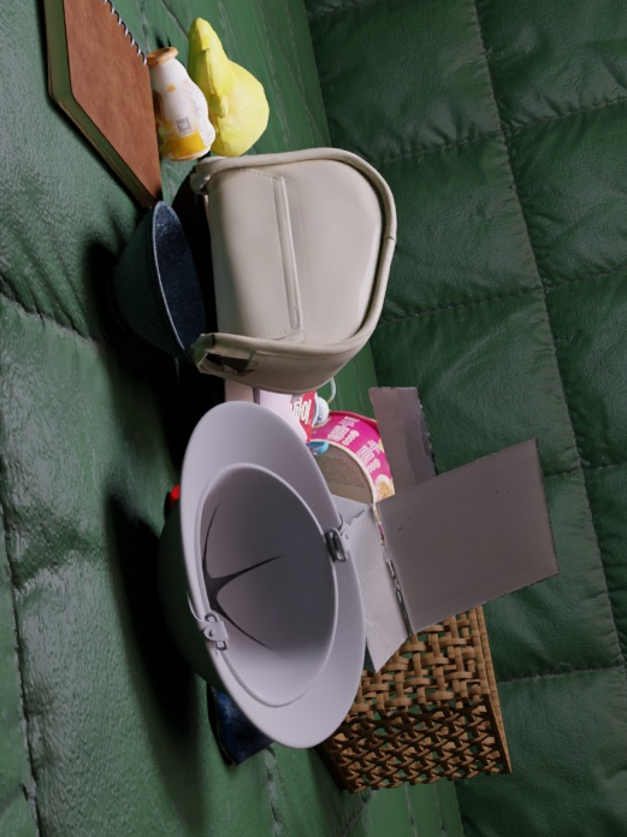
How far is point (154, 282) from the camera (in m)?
0.875
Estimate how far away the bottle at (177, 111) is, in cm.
112.4
